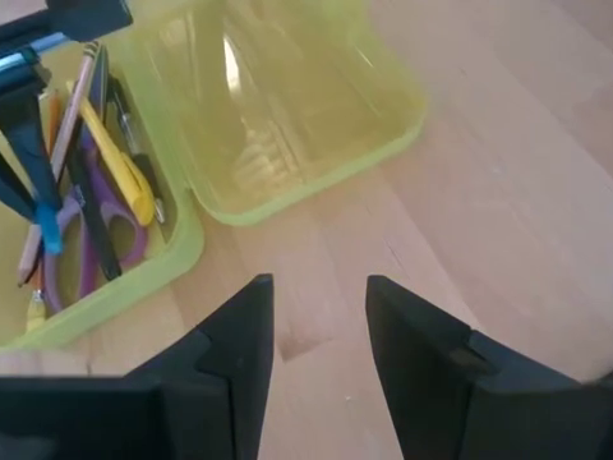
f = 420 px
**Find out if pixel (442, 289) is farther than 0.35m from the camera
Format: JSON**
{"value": false}

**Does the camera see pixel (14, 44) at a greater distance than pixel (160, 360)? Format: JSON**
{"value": true}

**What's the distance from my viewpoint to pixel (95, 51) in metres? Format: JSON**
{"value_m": 0.302}

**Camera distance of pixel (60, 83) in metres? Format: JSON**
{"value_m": 0.325}

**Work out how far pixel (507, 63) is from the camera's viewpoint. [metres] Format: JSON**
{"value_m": 0.248}

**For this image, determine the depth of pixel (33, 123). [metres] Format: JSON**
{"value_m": 0.204}

